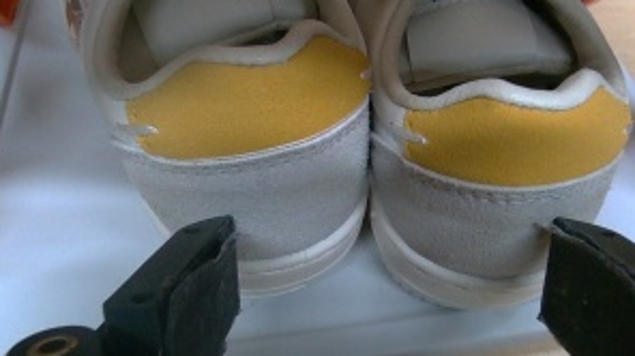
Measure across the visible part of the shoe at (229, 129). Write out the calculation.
Real size ≈ 4.6 cm
Edge pixels: (114, 129), (367, 129)
Apparent size = 367 - 114 = 253 px
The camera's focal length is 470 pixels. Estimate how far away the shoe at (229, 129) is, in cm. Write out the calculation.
Depth = focal length · real size / apparent size = 470 · 4.6 / 253 = 8.5 cm
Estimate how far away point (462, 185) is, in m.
0.10
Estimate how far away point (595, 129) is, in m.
0.08
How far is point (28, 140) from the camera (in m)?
0.15
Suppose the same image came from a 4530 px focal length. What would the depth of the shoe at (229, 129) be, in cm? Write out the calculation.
Depth = focal length · real size / apparent size = 4530 · 4.6 / 253 = 82.4 cm
